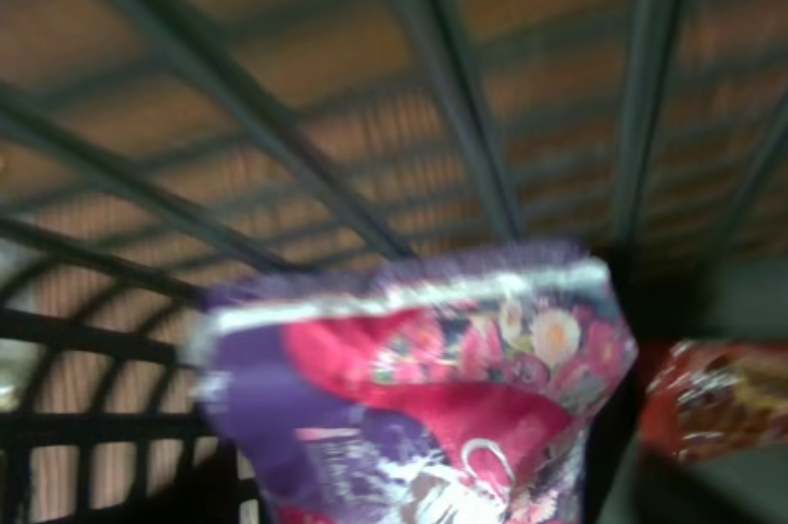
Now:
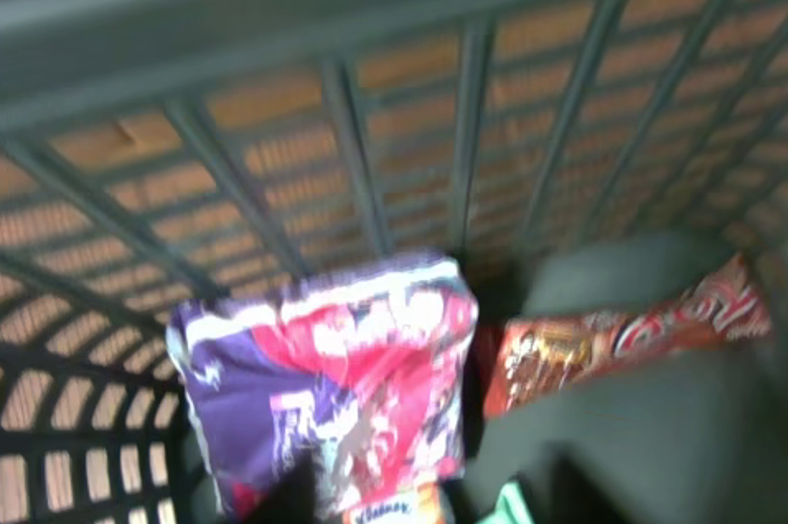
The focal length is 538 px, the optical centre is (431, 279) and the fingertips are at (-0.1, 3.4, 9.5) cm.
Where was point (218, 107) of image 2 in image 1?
out of view
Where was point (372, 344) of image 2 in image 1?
[467, 372]
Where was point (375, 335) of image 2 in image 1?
[471, 360]
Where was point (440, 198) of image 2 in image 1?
[599, 175]
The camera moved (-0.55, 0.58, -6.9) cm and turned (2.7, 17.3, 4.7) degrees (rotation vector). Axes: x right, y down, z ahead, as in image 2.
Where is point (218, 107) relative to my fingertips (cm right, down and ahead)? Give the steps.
Match in image 1: out of view, so can't triangulate
Depth by eye: about 12.4 cm
Right of the camera = (x - centre x) * depth / focal length = (218 - 431) * 12.4 / 538 = -4.9 cm
Down from the camera = (y - centre y) * depth / focal length = (107 - 279) * 12.4 / 538 = -4.0 cm
Offset = (right, down, depth) - fingertips = (-4.9, -4.0, 12.4) - (-0.1, 3.4, 9.5) = (-4.8, -7.4, 2.9) cm
Between the fingers? no
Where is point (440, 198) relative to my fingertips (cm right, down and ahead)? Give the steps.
Match in image 1: (599, 175)
Lens distortion: small
Corrected for the turn = (599, 175) rotated by (-2.7, -17.3, -4.7) degrees = (423, 199)
Parallax in x = 423 - 440 = -17 px
Pixels from centre = 423 - 431 = -8 px
Depth = (focal length * move right - pixels from centre * move ahead) / parallax = (538 * (-0.55) - (-8) * (-6.9)) / (-17) = (-295.9 - 55.2) / (-17) = -351.1 / (-17) = 20.7 cm
Right of the camera = (x - centre x) * depth / focal length = (440 - 431) * 20.7 / 538 = 0.3 cm
Down from the camera = (y - centre y) * depth / focal length = (198 - 279) * 20.7 / 538 = -3.1 cm
Offset = (right, down, depth) - fingertips = (0.3, -3.1, 20.7) - (-0.1, 3.4, 9.5) = (0.4, -6.5, 11.2) cm
Between the fingers? no
